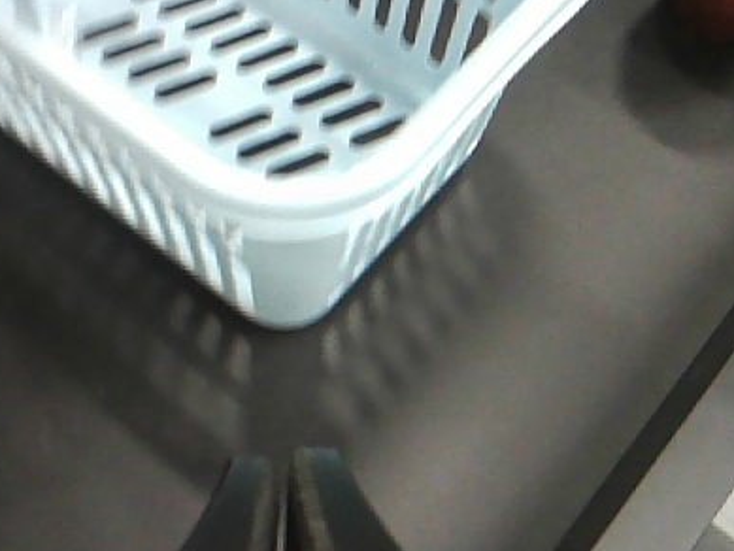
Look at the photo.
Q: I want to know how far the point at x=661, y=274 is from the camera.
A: 42.3 cm or so.
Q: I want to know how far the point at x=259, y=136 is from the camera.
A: 43.5 cm or so.
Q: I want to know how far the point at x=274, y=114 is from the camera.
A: 44.1 cm or so.
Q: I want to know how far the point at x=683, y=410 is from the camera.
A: 33.6 cm or so.
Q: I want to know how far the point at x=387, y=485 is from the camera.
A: 36.7 cm or so.
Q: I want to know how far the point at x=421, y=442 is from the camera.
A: 37.7 cm or so.
